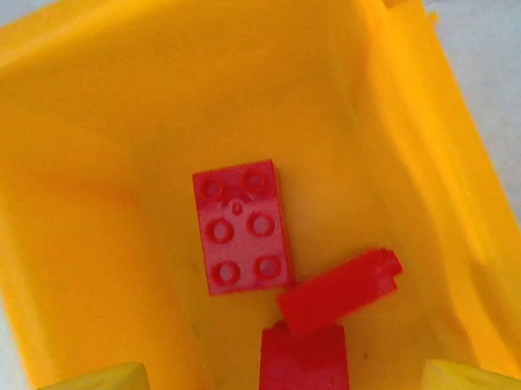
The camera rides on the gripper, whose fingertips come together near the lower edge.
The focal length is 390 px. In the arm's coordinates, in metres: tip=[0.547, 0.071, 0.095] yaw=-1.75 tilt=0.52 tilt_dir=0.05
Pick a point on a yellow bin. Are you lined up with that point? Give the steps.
Yellow bin: at (92, 95)
Where the gripper would land: (301, 336)
Gap right in the picture ~ -0.060 m
Gap up in the picture ~ 0.081 m
Picture right, in the arm's axes = (cos(yaw), sin(yaw)) = (cos(-1.75), sin(-1.75)) = (-0.178, -0.984)
Picture up, in the arm's axes = (-sin(yaw), cos(yaw)) = (0.984, -0.178)
Move = gap right * picture right + gap up * picture up = -0.060 * (-0.178, -0.984) + 0.081 * (0.984, -0.178) = (0.090, 0.045) m
Target = tip + move = (0.547, 0.071) + (0.090, 0.045) = (0.637, 0.116) m
Distance to move = sqrt(0.090**2 + 0.045**2) = 0.101 m
Lined up (within 0.02 m)? 0.101 >= 0.02, so no
